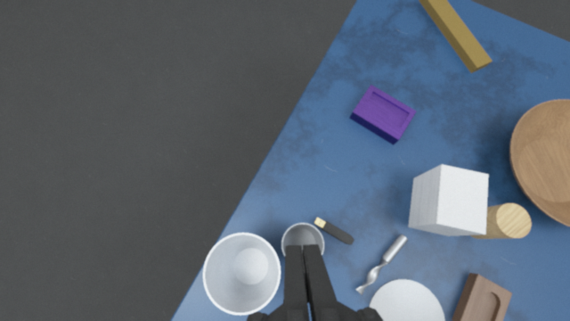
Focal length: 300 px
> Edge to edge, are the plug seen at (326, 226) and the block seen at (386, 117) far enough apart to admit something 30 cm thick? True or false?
false
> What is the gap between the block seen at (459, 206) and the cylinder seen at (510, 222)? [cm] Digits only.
2
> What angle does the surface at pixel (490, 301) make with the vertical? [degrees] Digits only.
90
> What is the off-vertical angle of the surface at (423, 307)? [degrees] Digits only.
90
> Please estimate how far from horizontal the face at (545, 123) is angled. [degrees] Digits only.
43
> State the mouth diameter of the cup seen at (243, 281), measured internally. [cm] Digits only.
7
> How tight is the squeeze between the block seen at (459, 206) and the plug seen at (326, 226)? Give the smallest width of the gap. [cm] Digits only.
7
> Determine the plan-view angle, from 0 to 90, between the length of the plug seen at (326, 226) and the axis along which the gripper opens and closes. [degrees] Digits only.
33
